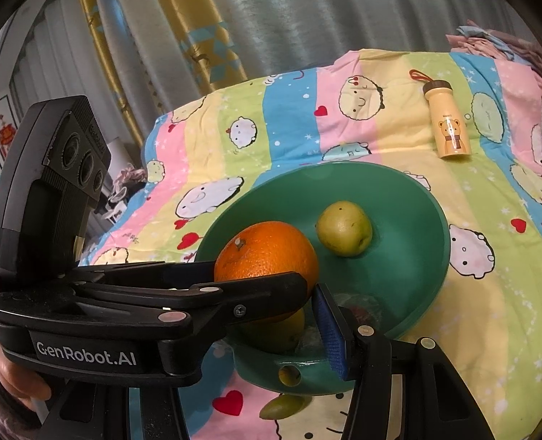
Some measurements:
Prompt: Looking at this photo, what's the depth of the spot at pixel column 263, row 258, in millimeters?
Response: 108 millimeters

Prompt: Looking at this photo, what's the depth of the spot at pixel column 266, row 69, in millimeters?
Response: 725 millimeters

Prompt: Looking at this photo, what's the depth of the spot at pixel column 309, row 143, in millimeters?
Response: 450 millimeters

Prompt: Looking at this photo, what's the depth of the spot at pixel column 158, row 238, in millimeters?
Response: 392 millimeters

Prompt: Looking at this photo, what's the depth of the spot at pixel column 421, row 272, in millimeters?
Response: 152 millimeters

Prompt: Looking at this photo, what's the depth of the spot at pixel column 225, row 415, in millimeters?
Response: 126 millimeters

